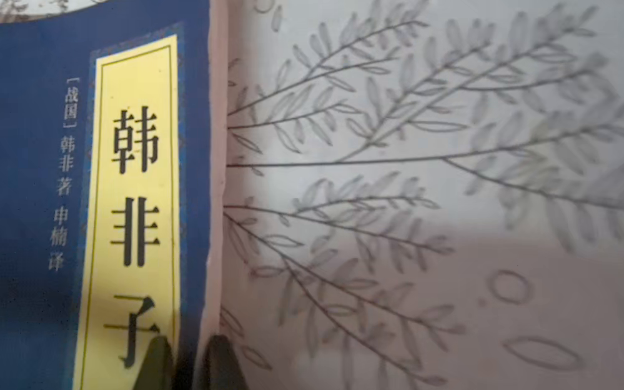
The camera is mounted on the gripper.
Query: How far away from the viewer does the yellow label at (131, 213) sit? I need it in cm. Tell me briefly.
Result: 10.6 centimetres.
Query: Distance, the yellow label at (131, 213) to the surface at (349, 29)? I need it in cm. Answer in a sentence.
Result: It's about 7.2 centimetres.
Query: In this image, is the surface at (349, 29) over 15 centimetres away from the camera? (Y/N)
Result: N
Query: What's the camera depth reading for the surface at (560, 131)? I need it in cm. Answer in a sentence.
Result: It's about 10.1 centimetres away.
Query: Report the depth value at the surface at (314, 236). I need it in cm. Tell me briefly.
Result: Roughly 10.6 centimetres from the viewpoint.
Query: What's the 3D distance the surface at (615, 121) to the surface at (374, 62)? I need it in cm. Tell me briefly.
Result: Estimated: 4.5 centimetres.
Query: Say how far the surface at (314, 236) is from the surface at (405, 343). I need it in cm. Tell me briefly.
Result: Roughly 2.7 centimetres.
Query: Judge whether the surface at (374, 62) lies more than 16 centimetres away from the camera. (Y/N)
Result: N
